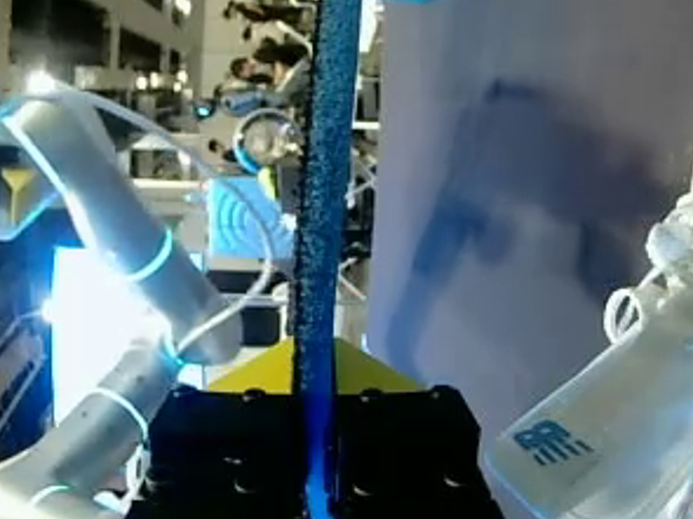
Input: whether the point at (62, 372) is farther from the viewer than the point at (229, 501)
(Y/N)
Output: Y
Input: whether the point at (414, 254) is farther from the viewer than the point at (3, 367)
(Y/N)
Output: N
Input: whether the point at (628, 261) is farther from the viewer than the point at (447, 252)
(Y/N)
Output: N
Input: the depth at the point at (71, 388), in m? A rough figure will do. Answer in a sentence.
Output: The photo places the point at (71, 388) at a depth of 1.79 meters.
